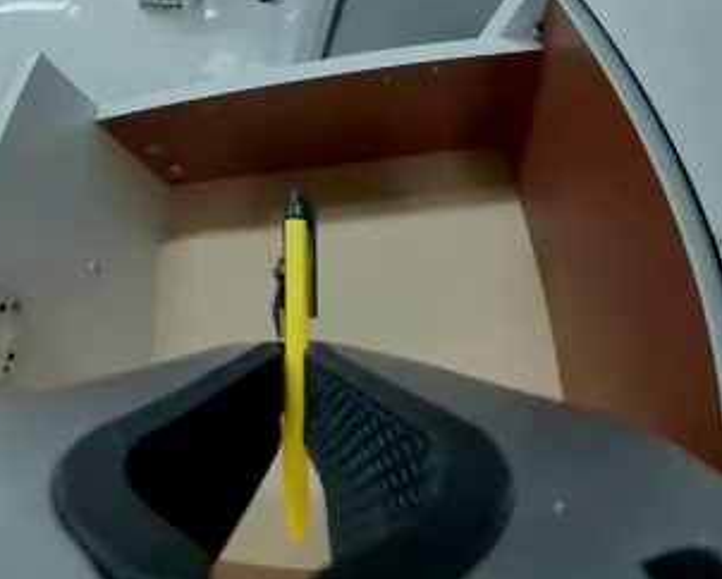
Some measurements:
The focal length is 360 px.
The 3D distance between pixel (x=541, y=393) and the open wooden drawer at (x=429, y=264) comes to 11.1 cm.
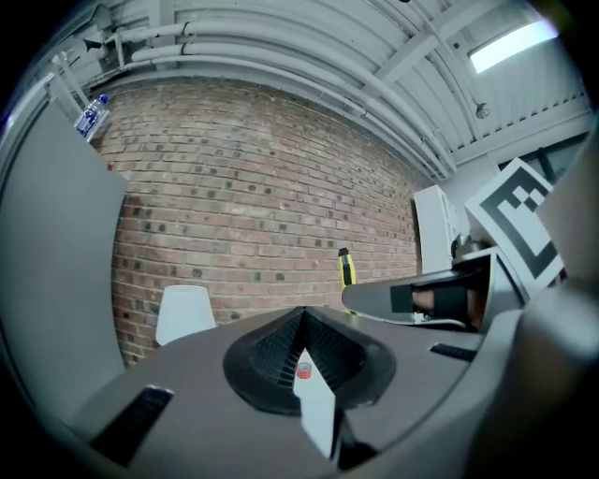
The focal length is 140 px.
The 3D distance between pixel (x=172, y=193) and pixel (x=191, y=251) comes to 28.7 cm.
